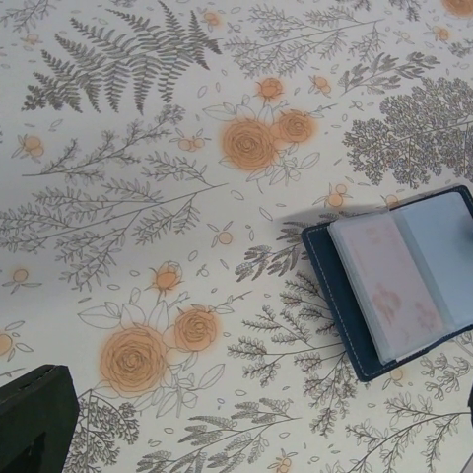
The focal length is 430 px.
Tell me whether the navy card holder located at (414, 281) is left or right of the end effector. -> From what I can see, right.
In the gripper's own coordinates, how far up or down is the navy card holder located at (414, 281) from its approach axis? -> You'd move 8.2 centimeters down.
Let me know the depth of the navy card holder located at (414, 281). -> 29.5 centimeters, roughly.
